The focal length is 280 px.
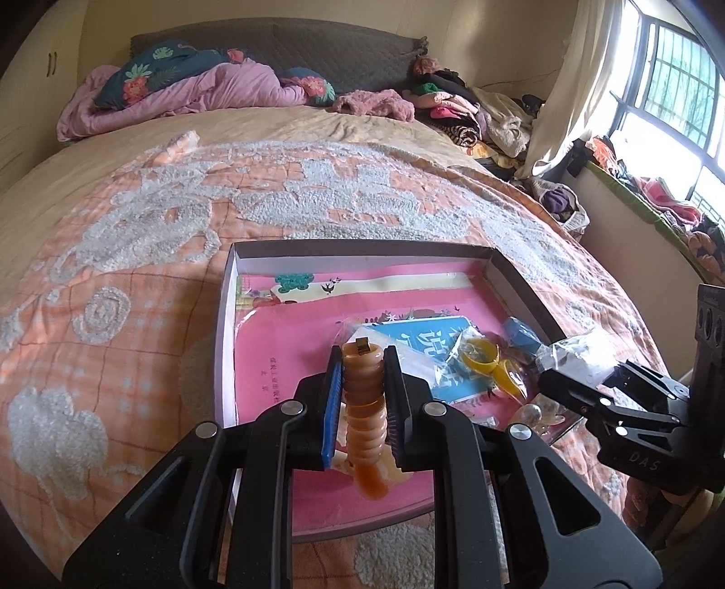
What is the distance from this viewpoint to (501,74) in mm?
1533

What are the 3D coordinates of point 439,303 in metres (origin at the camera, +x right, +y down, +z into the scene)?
(0.079, 0.015, 0.276)

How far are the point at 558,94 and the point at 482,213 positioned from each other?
62.02 inches

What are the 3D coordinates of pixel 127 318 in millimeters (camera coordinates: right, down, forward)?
(-208, 26, 182)

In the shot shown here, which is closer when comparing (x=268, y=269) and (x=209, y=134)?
(x=268, y=269)

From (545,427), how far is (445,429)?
16.6 cm

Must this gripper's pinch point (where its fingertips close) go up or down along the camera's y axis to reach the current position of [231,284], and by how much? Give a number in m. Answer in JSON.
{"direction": "up", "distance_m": 0.038}

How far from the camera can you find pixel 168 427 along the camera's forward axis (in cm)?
13.5

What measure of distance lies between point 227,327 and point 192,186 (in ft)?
1.020

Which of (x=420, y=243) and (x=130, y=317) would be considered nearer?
(x=130, y=317)

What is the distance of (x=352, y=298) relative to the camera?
0.256 m

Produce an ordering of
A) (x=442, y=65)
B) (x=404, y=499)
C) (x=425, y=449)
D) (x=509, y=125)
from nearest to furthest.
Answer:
1. (x=425, y=449)
2. (x=404, y=499)
3. (x=509, y=125)
4. (x=442, y=65)

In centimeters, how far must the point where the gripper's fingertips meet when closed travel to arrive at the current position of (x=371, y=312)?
11.7

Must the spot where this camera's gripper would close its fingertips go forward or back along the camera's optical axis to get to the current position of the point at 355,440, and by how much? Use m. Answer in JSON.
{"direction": "back", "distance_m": 0.030}

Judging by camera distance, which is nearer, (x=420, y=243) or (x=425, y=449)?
(x=425, y=449)

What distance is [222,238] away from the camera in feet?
0.933

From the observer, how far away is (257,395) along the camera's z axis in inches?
6.71

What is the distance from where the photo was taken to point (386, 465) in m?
0.108

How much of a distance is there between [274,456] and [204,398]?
141 millimetres

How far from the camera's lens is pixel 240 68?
89.9cm

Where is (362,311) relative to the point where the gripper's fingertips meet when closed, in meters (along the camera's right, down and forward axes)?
(0.001, -0.015, 0.114)

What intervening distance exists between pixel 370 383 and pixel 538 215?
2.283 feet

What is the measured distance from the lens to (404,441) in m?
0.066

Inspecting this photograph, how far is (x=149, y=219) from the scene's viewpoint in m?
0.285

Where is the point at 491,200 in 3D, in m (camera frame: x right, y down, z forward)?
(0.300, -0.205, 0.578)

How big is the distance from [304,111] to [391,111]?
1.449 ft

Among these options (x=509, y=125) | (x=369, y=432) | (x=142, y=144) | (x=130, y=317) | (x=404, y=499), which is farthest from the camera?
(x=509, y=125)
